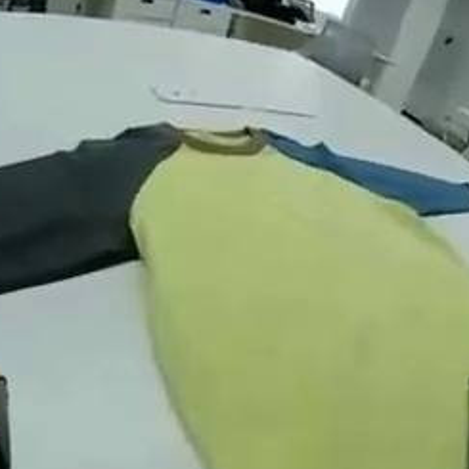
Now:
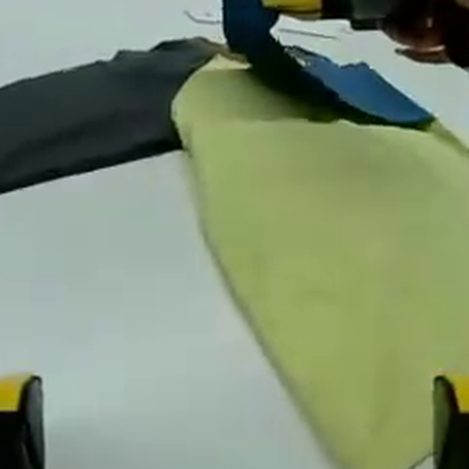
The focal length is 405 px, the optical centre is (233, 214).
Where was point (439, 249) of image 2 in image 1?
[399, 354]
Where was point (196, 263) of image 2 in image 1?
[147, 385]
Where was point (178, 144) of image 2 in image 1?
[135, 254]
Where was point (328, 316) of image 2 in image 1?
[278, 438]
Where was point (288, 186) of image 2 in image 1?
[244, 297]
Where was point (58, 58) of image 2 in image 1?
[22, 143]
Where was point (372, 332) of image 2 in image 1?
[323, 451]
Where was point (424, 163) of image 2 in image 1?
[386, 249]
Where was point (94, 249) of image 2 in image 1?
[48, 369]
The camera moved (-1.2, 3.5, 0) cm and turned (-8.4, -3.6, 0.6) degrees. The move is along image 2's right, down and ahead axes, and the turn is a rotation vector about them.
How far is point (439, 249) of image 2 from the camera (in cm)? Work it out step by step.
In image 1: (399, 354)
Lens distortion: too large to triangulate
Depth by eye ≈ 26.3 cm
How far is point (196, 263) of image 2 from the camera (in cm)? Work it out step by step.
In image 1: (147, 385)
Lens distortion: too large to triangulate
Depth by eye ≈ 20.8 cm
